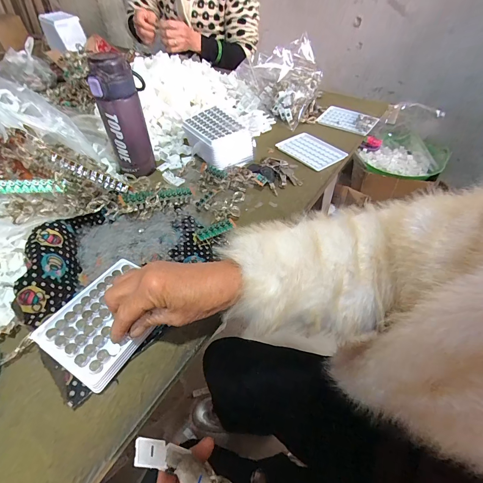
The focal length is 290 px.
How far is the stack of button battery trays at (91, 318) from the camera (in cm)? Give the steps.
Edges: (48, 355), (138, 266)
Actual span ≈ 14.5 cm
Span in pixels = √((138 − 48)² + (355 − 266)²) = 127 px
Distance = focal length × actual span / span in pixels = 290 × 14.5 / 127 = 33.1 cm
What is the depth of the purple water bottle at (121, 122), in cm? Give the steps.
Edges: (104, 52), (149, 175)
Actual span ≈ 23.7 cm
Span in pixels = √((149 − 104)² + (175 − 52)²) = 131 px
Distance = focal length × actual span / span in pixels = 290 × 23.7 / 131 = 52.5 cm
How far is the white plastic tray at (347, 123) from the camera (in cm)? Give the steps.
Edges: (322, 113), (373, 127)
Actual span ≈ 13.3 cm
Span in pixels = √((373 − 322)² + (127 − 113)²) = 53 px
Distance = focal length × actual span / span in pixels = 290 × 13.3 / 53 = 72.8 cm
